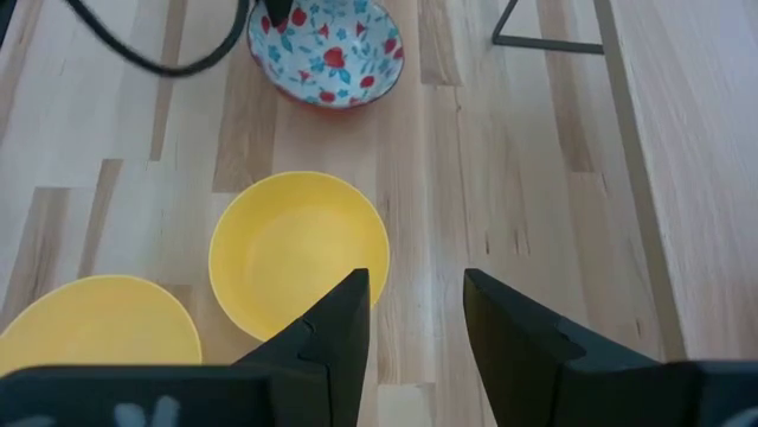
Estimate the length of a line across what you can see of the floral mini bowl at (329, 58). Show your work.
Actual size ≈ 11.7 cm
Edges: (252, 54), (403, 54)
Size in pixels = 403 - 252 = 151 px
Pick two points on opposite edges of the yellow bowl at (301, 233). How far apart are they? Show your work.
Actual size ≈ 11.8 cm
Edges: (211, 276), (380, 221)
Size in pixels = √((380 - 211)² + (276 - 221)²) = 178 px
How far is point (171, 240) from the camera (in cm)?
29.4
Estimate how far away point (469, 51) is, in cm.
38.1
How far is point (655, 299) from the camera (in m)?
0.181
